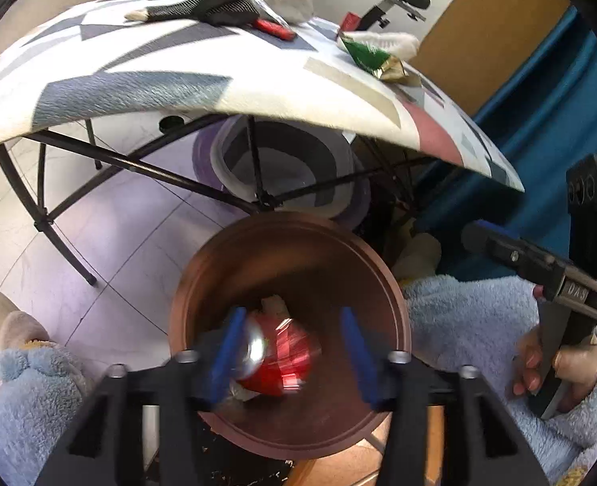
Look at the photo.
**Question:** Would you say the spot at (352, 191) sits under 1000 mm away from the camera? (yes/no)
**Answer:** Yes

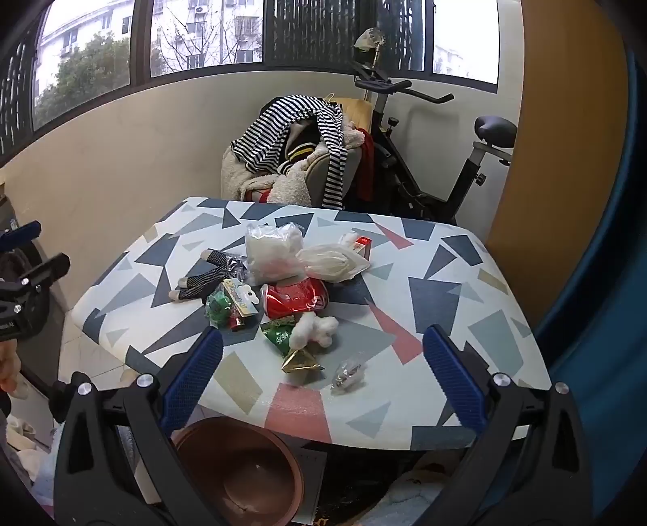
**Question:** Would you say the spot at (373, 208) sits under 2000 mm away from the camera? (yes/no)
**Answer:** Yes

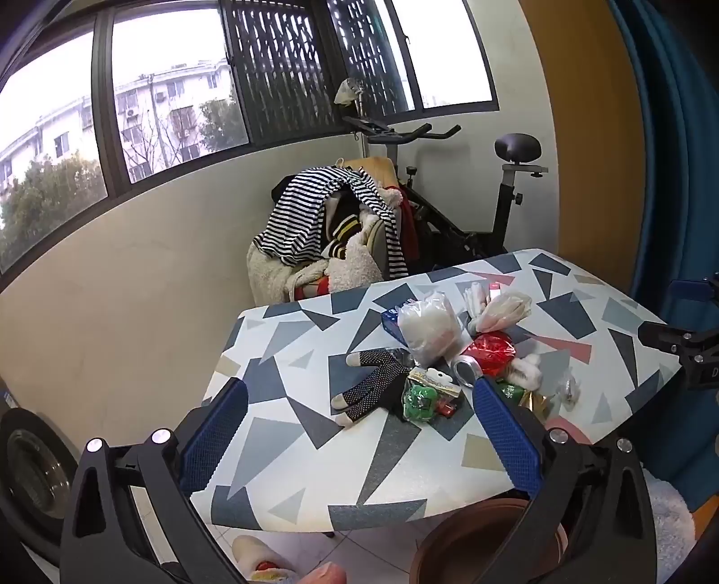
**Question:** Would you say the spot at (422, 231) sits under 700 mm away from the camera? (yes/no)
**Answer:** No

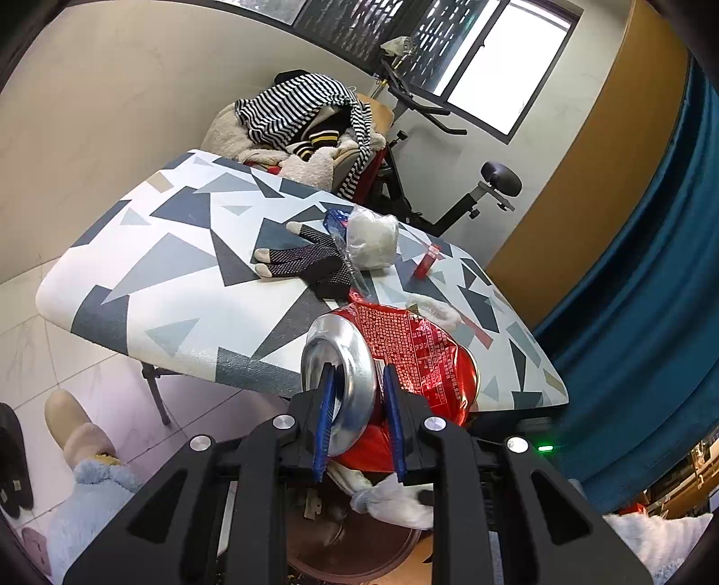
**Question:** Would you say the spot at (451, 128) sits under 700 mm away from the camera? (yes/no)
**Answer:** No

